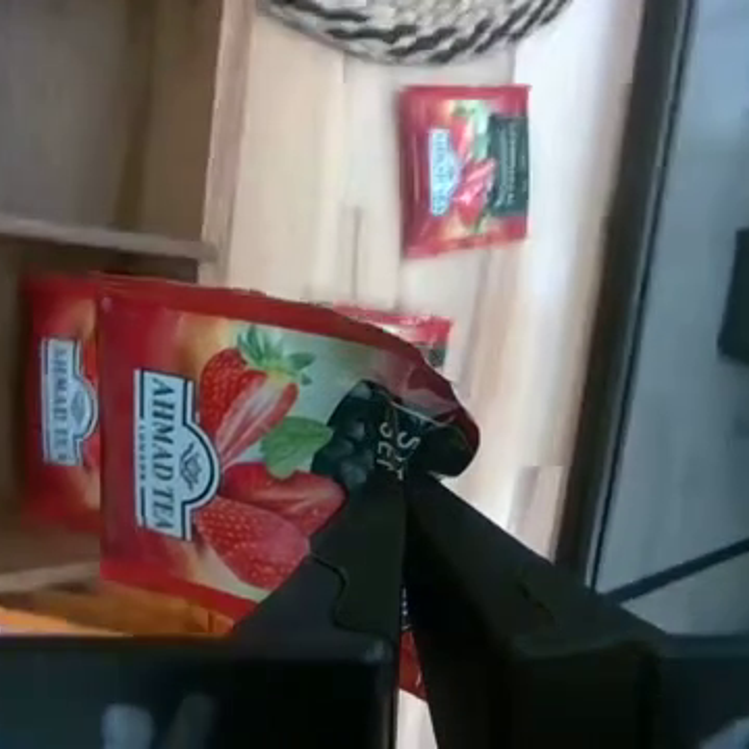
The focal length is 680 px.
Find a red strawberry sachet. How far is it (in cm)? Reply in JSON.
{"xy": [465, 121], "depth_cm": 27.0}
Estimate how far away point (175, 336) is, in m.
0.131
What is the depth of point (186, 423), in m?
0.131
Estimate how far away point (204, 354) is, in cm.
12.8
